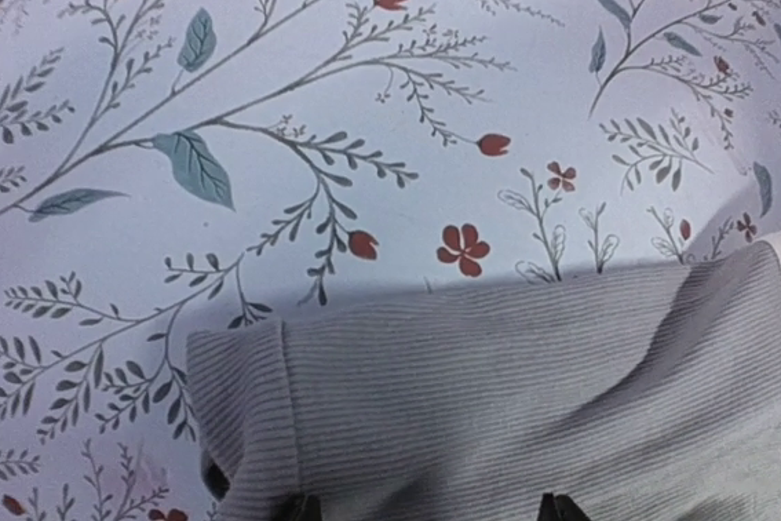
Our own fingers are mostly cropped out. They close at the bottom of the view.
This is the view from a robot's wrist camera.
Tell me which way, left or right, the TCP should go for the ribbed cloth @ <650, 393>.
(A) left
(B) right
B
What depth does the camera see the ribbed cloth @ <650, 393> at?
(A) 1 inch
(B) 3 inches
(C) 9 inches
(D) 5 inches
D
